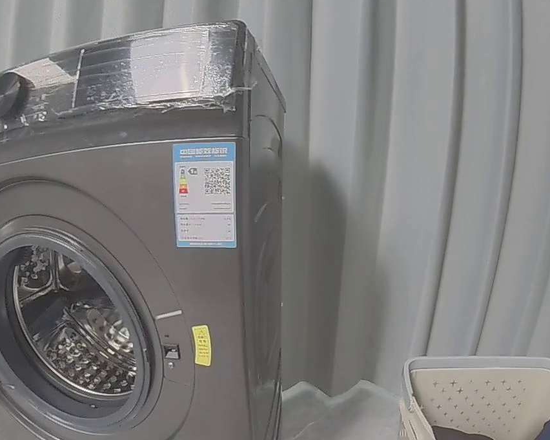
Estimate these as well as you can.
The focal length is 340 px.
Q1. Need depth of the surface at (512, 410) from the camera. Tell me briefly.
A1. It's about 543 millimetres away.

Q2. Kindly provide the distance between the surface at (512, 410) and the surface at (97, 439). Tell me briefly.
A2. Estimated: 830 millimetres.

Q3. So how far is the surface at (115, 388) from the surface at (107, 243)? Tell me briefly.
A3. roughly 337 millimetres

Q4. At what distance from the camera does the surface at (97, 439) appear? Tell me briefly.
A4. I'd say 439 millimetres.

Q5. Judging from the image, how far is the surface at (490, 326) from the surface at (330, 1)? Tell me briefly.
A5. Approximately 1074 millimetres.

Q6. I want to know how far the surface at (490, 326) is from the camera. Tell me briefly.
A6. I'd say 919 millimetres.

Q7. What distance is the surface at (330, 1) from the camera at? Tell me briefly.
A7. About 842 millimetres.

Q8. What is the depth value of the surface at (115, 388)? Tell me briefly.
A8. Roughly 551 millimetres from the viewpoint.

